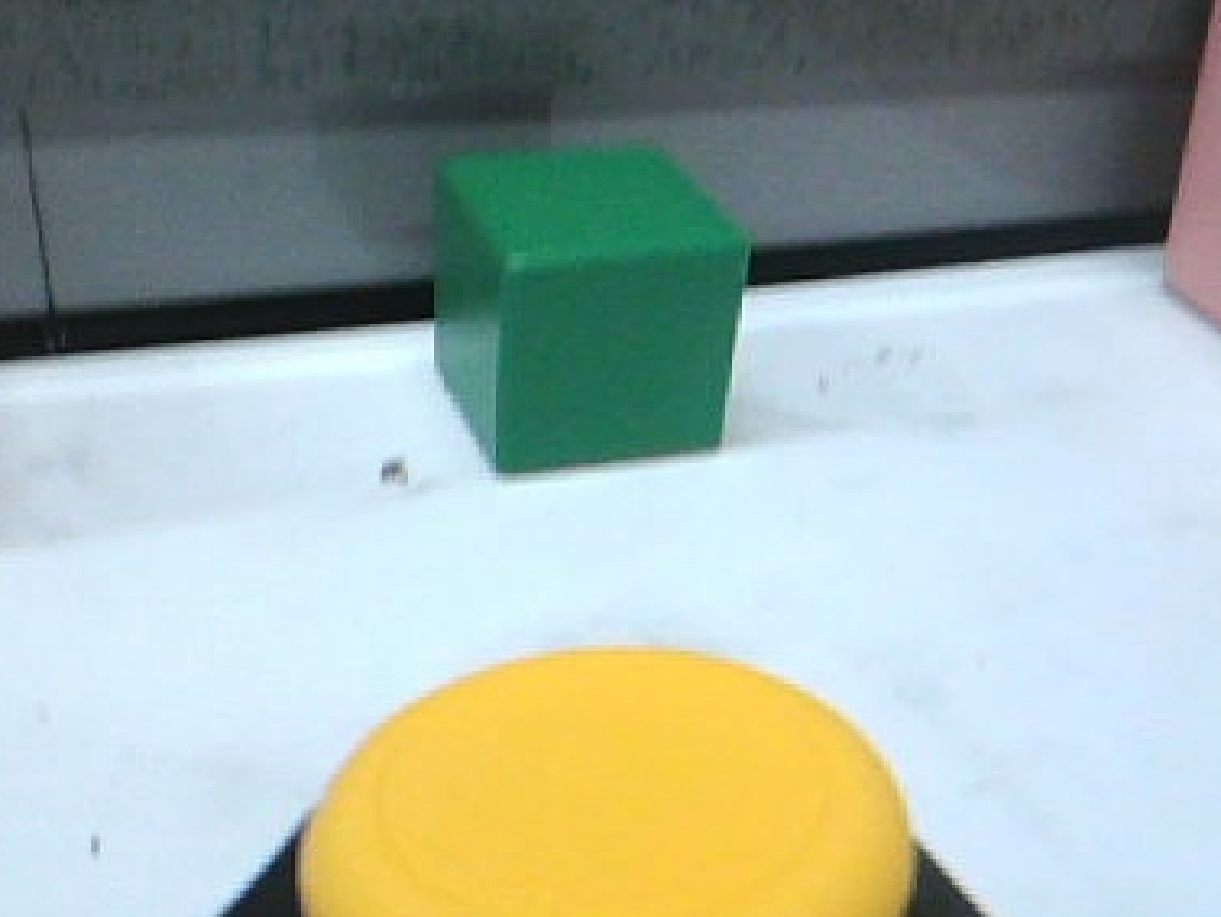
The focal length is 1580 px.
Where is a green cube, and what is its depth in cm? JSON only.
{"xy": [587, 270], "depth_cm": 28.8}
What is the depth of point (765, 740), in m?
0.106
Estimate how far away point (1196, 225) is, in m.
0.385
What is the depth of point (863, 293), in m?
0.390
